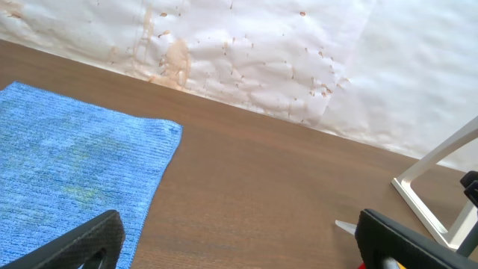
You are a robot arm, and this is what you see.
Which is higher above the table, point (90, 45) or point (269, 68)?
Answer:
Point (269, 68)
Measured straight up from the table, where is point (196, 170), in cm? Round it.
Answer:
0 cm
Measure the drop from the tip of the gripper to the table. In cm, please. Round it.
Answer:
17 cm
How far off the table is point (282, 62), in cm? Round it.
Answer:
14 cm
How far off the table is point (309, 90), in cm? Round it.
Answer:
9 cm
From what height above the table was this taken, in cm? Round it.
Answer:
25 cm
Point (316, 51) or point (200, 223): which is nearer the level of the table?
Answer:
Point (200, 223)
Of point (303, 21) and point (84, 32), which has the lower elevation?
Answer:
Point (84, 32)
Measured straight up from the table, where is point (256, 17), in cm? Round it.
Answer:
21 cm
